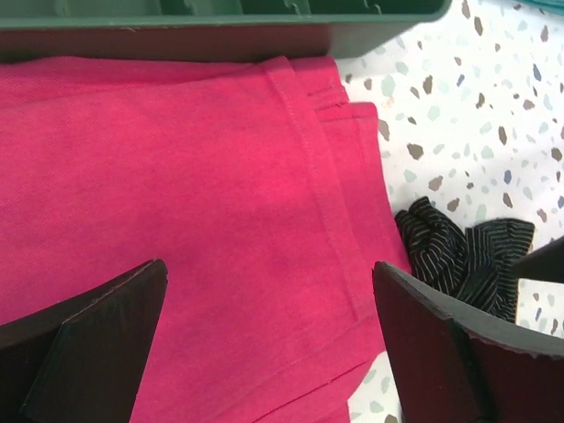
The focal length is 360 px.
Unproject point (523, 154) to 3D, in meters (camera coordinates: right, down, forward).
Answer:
(0.272, -0.064, 0.394)

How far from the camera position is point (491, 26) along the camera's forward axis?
1.251 feet

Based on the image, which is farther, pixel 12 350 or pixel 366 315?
pixel 366 315

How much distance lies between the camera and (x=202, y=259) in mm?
226

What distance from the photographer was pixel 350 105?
0.919ft

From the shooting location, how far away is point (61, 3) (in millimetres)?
222

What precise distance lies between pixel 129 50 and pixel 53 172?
0.076m

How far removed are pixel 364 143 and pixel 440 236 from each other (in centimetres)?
9.4

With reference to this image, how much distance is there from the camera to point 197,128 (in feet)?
0.728

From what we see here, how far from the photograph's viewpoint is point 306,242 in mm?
255

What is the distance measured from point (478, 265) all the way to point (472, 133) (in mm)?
138

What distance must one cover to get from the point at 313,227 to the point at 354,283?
0.171ft

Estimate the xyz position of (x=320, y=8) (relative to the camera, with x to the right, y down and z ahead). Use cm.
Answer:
(3.0, -15.9, 27.7)

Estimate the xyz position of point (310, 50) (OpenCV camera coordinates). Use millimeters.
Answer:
(20, -116, 256)

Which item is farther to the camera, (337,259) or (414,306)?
(337,259)

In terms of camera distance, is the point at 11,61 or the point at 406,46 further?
the point at 406,46

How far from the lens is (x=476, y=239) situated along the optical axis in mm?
327

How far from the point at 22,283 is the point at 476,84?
0.420 meters

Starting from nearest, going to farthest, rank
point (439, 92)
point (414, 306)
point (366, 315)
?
point (414, 306) < point (366, 315) < point (439, 92)

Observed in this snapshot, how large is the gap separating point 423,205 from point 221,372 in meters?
0.196

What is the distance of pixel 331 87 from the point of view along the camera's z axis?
0.879 ft

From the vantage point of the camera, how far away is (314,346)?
0.844ft

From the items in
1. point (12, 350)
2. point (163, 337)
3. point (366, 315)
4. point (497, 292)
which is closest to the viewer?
point (12, 350)
